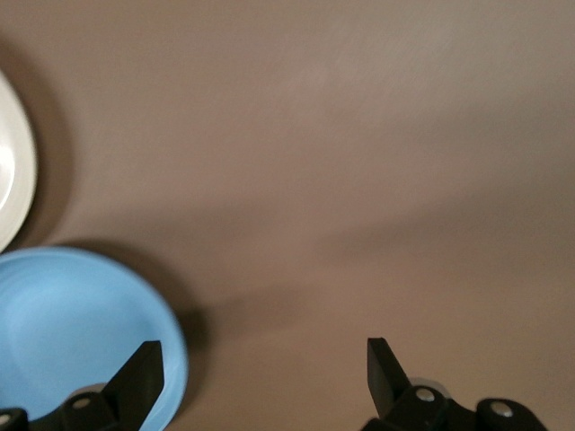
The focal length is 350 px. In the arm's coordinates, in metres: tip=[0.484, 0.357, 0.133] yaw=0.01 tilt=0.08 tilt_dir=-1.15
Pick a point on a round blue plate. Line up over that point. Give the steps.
Round blue plate: pixel (73, 324)
Where the gripper would land: (270, 258)
Error right in the picture ≈ -0.165 m
Error up in the picture ≈ -0.050 m
Picture right, in the arm's axes = (cos(yaw), sin(yaw)) = (cos(0.01), sin(0.01)) = (1.000, 0.010)
Picture up, in the arm's axes = (-sin(yaw), cos(yaw)) = (-0.010, 1.000)
Move = error right · picture right + error up · picture up = -0.165 · (1.000, 0.010) + (-0.050) · (-0.010, 1.000) = (-0.165, -0.052) m
Goal = tip + move = (0.484, 0.357) + (-0.165, -0.052) = (0.319, 0.305) m
Distance to move = √((-0.165)² + (-0.052)²) = 0.173 m
Lined up to begin with (within 0.02 m)? 0.173 ≥ 0.02, so no
